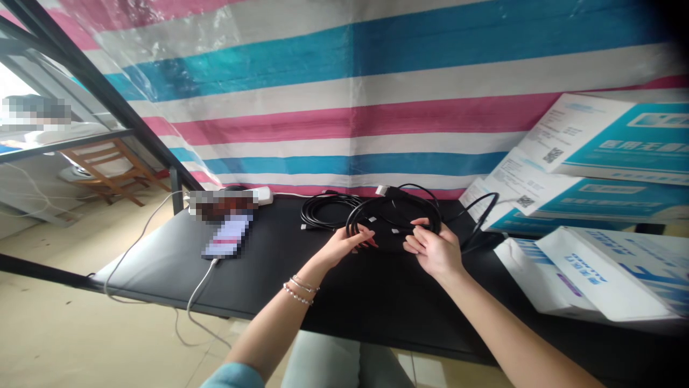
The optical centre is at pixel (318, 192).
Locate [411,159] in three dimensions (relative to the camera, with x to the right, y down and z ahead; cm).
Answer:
(22.5, -10.8, 40.9)

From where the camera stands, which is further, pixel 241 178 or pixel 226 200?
pixel 241 178

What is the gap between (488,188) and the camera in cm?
37.6

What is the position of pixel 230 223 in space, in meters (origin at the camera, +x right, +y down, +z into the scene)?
(-0.238, 0.107, 0.452)

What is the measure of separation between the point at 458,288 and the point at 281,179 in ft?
1.588

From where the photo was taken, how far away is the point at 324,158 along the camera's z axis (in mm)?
433

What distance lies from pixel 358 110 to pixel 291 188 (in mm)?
338

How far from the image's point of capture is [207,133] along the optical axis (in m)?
0.415

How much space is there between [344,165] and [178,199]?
1.808 ft

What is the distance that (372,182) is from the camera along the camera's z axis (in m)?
0.475

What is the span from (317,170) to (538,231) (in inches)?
19.85

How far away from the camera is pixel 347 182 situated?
1.590ft

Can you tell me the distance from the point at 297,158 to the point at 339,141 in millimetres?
125

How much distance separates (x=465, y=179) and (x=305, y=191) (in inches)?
17.14

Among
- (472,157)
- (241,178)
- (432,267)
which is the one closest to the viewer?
(432,267)

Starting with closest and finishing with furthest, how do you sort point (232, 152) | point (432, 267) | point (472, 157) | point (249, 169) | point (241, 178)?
point (432, 267) < point (472, 157) < point (232, 152) < point (249, 169) < point (241, 178)

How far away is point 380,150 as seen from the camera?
38.9 centimetres

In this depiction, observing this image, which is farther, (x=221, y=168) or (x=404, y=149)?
(x=221, y=168)

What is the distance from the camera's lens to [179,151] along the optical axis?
24.69 inches

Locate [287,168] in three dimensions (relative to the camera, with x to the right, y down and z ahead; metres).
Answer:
(-0.091, -0.096, 0.482)

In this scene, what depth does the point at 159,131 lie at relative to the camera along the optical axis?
1.843ft

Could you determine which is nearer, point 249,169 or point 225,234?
point 225,234

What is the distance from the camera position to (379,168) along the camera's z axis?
1.450 ft
